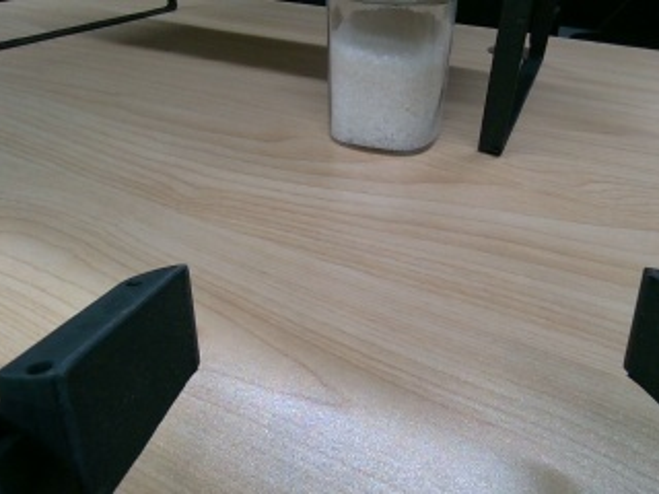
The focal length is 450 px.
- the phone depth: not in view
